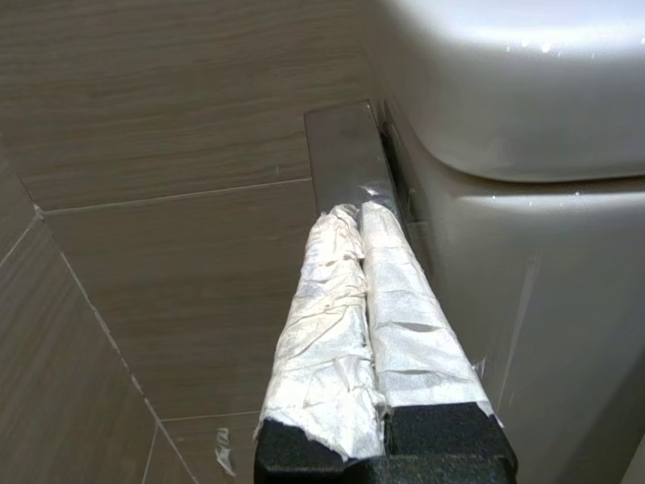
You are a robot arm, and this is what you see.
[request] Determine the distance from the surface at column 271, row 97 to the dark metal plate seen at column 345, row 150. [millimeters] No need to be exact. Digits only.
[reply] 207
[request] What's the straight distance from the surface at column 252, row 140 over to the surface at column 206, row 392, in millimeters? No need to be exact. Digits only.
[reply] 319
[request] Find which of the dark metal plate seen at column 345, row 150 and the surface at column 271, row 97 lies farther from the camera.
[reply] surface at column 271, row 97
[request] The surface at column 9, row 362 from the surface at column 607, row 154, distance, in millimeters? No need to be exact. Digits only.
[reply] 399
[request] What's the camera's distance to the surface at column 252, row 140, in millimeters? No need to be exact. Digits only.
[reply] 365
[request] From the camera's point of view, which is nearer: the surface at column 607, row 154 or the surface at column 9, row 362?
[reply] surface at column 607, row 154
[request] the surface at column 206, row 392 further than 300 mm from cam
[reply] Yes.
[request] From this vantage point, how far off is the surface at column 89, row 427, in millimeters? No need to be exact. Digits only.
[reply] 438
